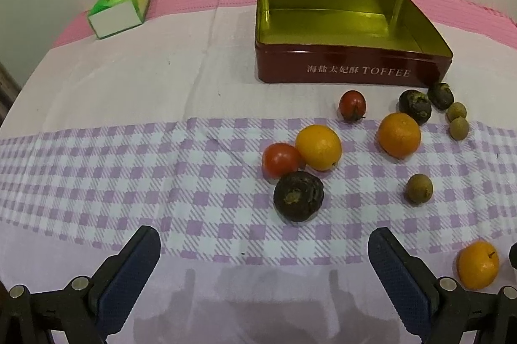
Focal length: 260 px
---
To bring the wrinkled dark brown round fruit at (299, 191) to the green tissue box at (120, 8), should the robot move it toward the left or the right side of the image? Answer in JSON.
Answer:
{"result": "left"}
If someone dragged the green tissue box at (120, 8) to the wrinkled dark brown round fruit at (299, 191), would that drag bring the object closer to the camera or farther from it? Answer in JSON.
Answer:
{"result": "closer"}
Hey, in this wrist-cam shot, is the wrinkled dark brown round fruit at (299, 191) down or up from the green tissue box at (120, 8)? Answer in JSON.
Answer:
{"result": "down"}
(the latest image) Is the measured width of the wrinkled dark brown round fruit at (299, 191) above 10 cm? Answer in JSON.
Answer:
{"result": false}
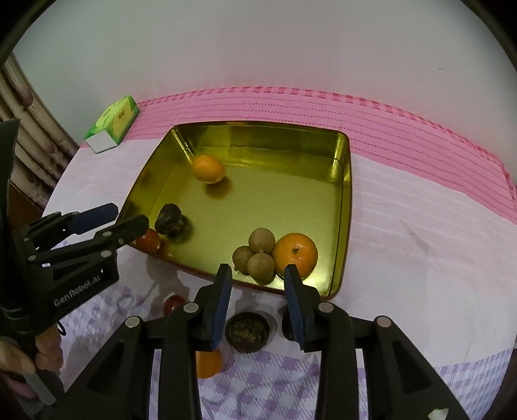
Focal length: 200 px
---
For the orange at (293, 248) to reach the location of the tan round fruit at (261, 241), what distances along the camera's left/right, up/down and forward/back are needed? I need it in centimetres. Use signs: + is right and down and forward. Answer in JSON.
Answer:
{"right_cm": -2.7, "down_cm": -0.6, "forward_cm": 0.3}
